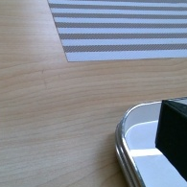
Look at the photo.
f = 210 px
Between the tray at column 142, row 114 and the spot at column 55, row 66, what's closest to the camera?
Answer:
The tray at column 142, row 114
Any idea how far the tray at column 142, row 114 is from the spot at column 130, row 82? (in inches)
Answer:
2.4 in
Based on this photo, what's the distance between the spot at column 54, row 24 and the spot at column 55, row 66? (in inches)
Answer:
2.9 in
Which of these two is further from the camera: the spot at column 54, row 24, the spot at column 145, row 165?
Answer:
The spot at column 54, row 24
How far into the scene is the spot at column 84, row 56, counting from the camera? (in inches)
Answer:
9.3 in
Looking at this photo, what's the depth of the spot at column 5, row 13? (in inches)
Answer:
9.8 in
